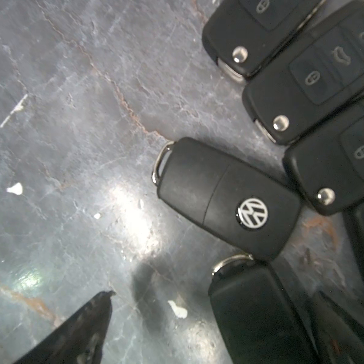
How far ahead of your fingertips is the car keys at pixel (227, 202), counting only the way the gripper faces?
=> About 12 millimeters along the axis.
